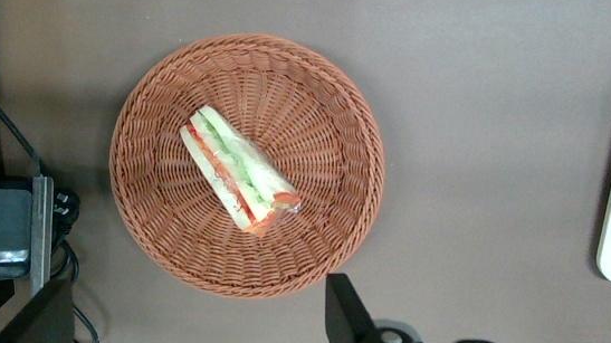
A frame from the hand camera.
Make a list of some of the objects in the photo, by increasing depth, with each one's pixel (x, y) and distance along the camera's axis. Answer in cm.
1. wrapped sandwich: [253, 192]; 39.9 cm
2. round wicker basket: [315, 125]; 49.0 cm

